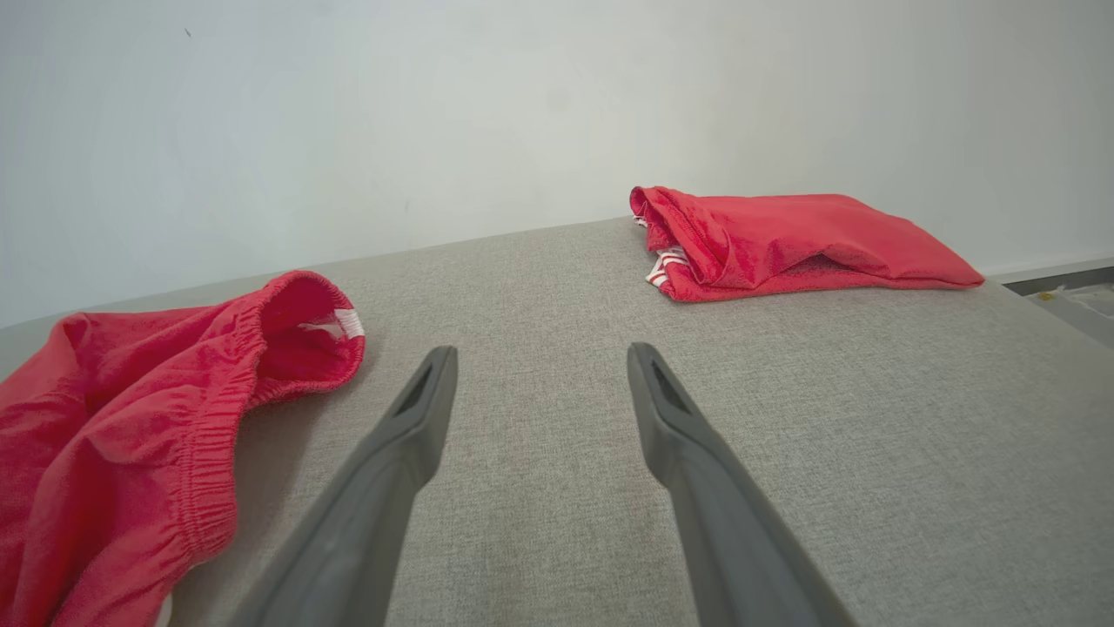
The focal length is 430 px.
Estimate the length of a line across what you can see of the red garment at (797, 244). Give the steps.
Real size ≈ 20.9 cm
Edges: (647, 244), (942, 244)
Size in pixels = 942 - 647 = 295 px
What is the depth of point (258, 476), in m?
0.207
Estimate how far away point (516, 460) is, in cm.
20.1
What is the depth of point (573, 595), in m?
0.155
